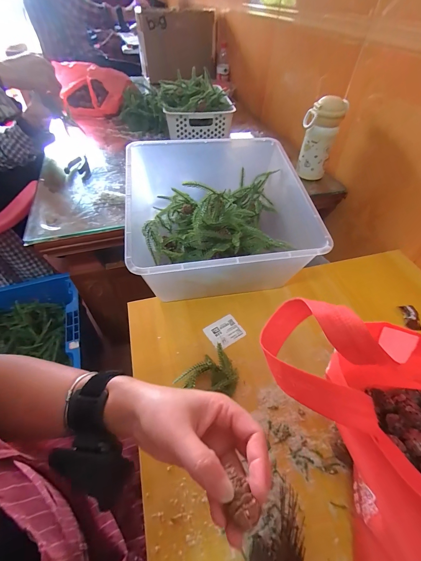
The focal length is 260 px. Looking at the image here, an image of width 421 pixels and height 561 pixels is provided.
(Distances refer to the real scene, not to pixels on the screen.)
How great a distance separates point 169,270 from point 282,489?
291mm

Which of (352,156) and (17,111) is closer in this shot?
(17,111)

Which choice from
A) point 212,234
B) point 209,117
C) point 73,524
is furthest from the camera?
point 209,117

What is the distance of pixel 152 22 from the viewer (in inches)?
49.00

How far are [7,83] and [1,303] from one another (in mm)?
577

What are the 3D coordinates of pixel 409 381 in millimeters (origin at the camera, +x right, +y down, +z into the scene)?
(199, 101, 256)

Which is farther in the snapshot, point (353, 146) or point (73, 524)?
point (353, 146)

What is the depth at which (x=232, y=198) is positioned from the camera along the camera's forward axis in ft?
1.830

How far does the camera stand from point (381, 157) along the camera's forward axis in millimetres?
614

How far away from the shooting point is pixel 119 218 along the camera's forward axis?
577mm

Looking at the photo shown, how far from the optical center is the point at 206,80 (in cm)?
86.3

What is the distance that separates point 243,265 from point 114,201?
1.339ft

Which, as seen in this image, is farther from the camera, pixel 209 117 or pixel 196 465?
pixel 209 117

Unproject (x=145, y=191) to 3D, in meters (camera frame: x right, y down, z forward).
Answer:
(-0.148, -0.204, 0.585)

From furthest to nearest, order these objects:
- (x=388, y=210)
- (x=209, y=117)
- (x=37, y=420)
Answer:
(x=209, y=117) → (x=388, y=210) → (x=37, y=420)

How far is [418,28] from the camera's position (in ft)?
1.869

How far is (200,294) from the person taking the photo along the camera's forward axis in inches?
18.01

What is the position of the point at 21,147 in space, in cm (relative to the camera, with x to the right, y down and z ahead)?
(-55.4, -39.0, 75.2)

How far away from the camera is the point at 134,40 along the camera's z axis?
197.7cm

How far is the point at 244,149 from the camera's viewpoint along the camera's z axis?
0.530m

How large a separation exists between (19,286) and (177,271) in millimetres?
678

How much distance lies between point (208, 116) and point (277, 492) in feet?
2.809

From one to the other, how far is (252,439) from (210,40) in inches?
76.23
